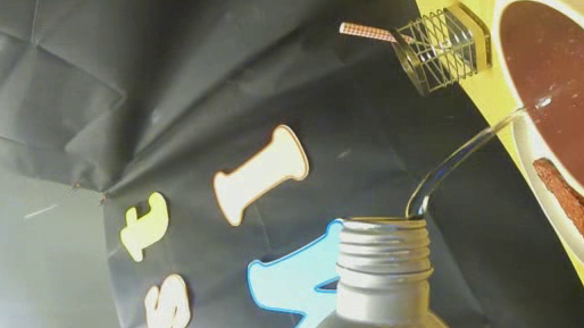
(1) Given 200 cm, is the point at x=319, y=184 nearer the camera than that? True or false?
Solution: True.
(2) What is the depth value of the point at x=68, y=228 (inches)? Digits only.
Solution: 58.3
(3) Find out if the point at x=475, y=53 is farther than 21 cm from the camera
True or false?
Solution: True.
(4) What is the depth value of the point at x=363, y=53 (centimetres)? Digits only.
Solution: 87.3
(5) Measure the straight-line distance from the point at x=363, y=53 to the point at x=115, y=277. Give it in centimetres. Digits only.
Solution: 116.0
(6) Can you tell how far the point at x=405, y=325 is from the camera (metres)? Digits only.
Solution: 0.089
